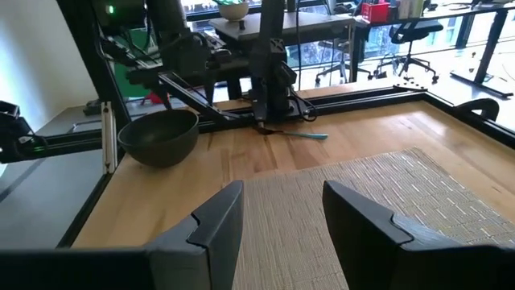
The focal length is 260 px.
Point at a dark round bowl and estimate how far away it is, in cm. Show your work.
Location: (162, 150)
Endpoints: (124, 148), (198, 130)
Apparent size = sqrt((198 - 124)^2 + (148 - 130)^2) = 76 px
Real size ≈ 13.3 cm
Distance from the camera = focal length * real size / apparent size = 260 * 13.3 / 76 = 45.5 cm
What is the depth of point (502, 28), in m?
2.504
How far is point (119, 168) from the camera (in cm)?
51.8
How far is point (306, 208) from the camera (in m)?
0.380
